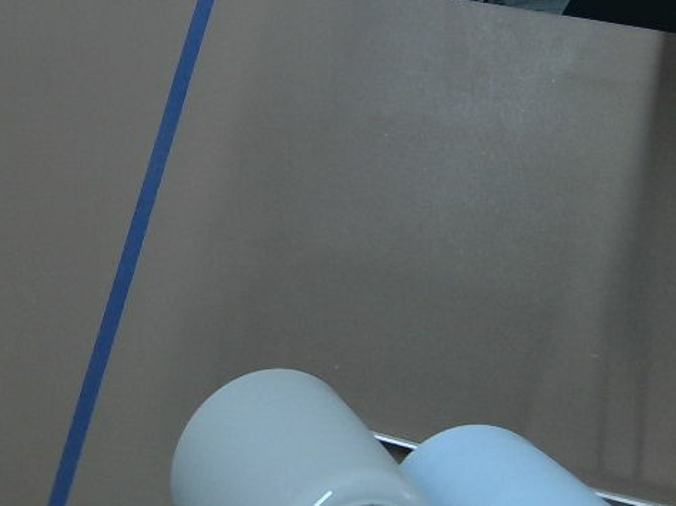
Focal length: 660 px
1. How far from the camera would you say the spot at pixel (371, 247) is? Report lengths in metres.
Approximately 0.35 metres
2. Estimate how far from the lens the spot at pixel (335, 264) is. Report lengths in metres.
Approximately 0.35 metres
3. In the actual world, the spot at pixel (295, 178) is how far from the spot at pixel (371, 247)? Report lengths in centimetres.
Approximately 6 centimetres
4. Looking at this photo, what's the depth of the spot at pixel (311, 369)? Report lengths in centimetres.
Approximately 35 centimetres
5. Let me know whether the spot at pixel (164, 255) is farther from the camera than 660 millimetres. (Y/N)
N
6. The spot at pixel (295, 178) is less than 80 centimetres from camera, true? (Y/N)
Y
